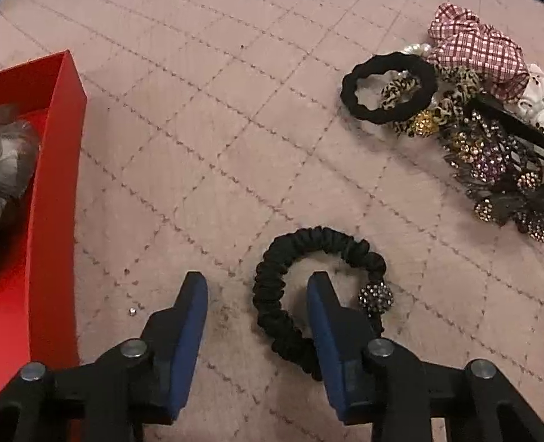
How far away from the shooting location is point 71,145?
14.0 cm

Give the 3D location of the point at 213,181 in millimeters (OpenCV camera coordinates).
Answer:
(-26, -17, 150)

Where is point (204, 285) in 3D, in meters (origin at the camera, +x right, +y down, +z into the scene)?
(-0.024, 0.023, 0.120)

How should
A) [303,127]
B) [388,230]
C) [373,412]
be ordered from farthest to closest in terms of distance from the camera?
[303,127] → [388,230] → [373,412]

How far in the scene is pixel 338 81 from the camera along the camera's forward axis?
7.27 inches

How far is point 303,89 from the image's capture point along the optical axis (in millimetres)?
179

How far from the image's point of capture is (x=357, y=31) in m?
0.210

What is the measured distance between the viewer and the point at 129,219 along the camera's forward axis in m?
0.139

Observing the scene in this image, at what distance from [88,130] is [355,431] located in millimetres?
184

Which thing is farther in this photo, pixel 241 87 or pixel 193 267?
pixel 241 87

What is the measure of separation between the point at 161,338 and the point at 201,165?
90mm

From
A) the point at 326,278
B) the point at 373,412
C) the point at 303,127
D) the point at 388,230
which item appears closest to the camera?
the point at 373,412

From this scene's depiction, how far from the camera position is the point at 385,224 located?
0.146 metres

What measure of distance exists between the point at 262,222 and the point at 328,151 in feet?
0.160

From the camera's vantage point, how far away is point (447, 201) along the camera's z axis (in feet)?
0.507

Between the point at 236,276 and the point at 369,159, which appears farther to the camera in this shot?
the point at 369,159

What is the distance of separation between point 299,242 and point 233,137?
6.2 cm

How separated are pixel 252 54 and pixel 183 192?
0.101 meters

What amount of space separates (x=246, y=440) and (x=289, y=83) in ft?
0.565

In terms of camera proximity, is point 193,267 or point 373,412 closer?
point 373,412

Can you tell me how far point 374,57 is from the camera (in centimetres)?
17.9

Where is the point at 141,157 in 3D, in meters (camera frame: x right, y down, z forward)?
(-0.061, -0.029, 0.153)

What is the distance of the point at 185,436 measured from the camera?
0.337ft
